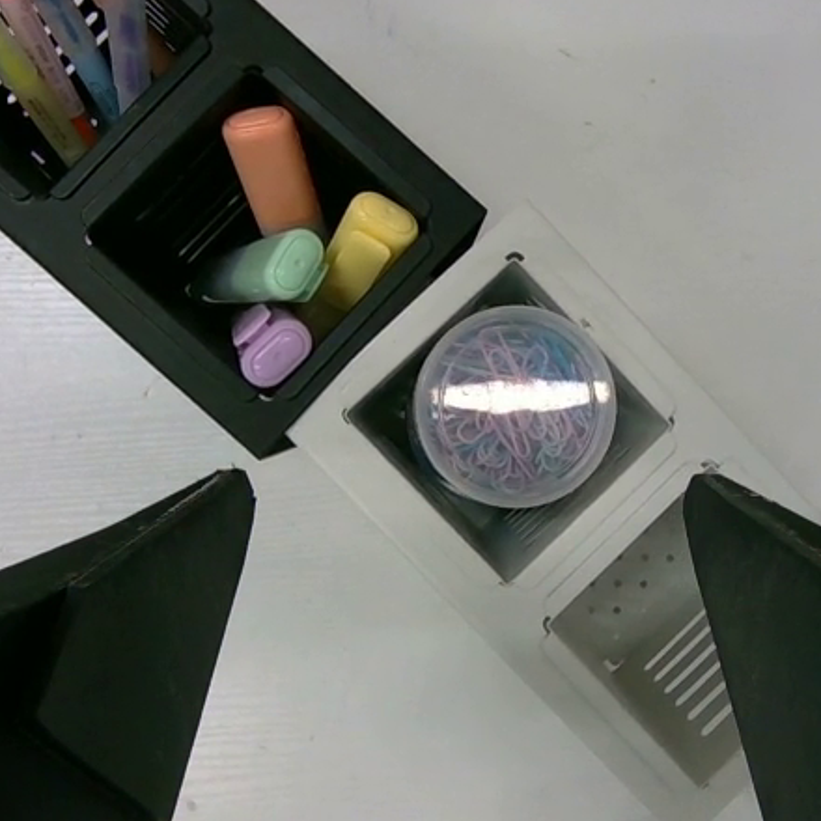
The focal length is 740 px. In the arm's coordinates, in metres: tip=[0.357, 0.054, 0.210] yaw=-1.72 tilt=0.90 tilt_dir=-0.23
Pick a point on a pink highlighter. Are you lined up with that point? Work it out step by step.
Pink highlighter: pixel (273, 342)
Going straight down, the gripper lands at: (444, 465)
Offset right in the picture: about -0.050 m
Offset up in the picture: about 0.037 m
Picture right, in the arm's axes = (cos(yaw), sin(yaw)) = (cos(-1.72), sin(-1.72)) = (-0.149, -0.989)
Picture up, in the arm's axes = (-sin(yaw), cos(yaw)) = (0.989, -0.149)
Move = offset right * picture right + offset up * picture up = -0.050 * (-0.149, -0.989) + 0.037 * (0.989, -0.149) = (0.044, 0.044) m
New position = tip + move = (0.357, 0.054) + (0.044, 0.044) = (0.401, 0.098) m
Distance to move = sqrt(0.044^2 + 0.044^2) = 0.062 m
Lined up (within 0.02 m)? 0.062 >= 0.02, so no
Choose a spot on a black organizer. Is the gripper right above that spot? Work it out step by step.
Black organizer: pixel (120, 224)
Going straight down, the gripper lands at: (444, 465)
Offset right in the picture: about -0.103 m
Offset up in the picture: about 0.077 m
Picture right, in the arm's axes = (cos(yaw), sin(yaw)) = (cos(-1.72), sin(-1.72)) = (-0.149, -0.989)
Picture up, in the arm's axes = (-sin(yaw), cos(yaw)) = (0.989, -0.149)
Move = offset right * picture right + offset up * picture up = -0.103 * (-0.149, -0.989) + 0.077 * (0.989, -0.149) = (0.091, 0.090) m
New position = tip + move = (0.357, 0.054) + (0.091, 0.090) = (0.448, 0.144) m
Distance to move = sqrt(0.091^2 + 0.090^2) = 0.128 m
Lined up (within 0.02 m)? 0.128 >= 0.02, so no
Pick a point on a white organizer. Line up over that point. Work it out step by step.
White organizer: pixel (579, 588)
Going straight down, the gripper lands at: (444, 465)
Offset right in the picture: about 0.043 m
Offset up in the picture: about -0.040 m
Picture right, in the arm's axes = (cos(yaw), sin(yaw)) = (cos(-1.72), sin(-1.72)) = (-0.149, -0.989)
Picture up, in the arm's axes = (-sin(yaw), cos(yaw)) = (0.989, -0.149)
Move = offset right * picture right + offset up * picture up = 0.043 * (-0.149, -0.989) + (-0.040) * (0.989, -0.149) = (-0.046, -0.037) m
New position = tip + move = (0.357, 0.054) + (-0.046, -0.037) = (0.311, 0.017) m
Distance to move = sqrt((-0.046)^2 + (-0.037)^2) = 0.059 m
Lined up to begin with (within 0.02 m)? 0.059 >= 0.02, so no
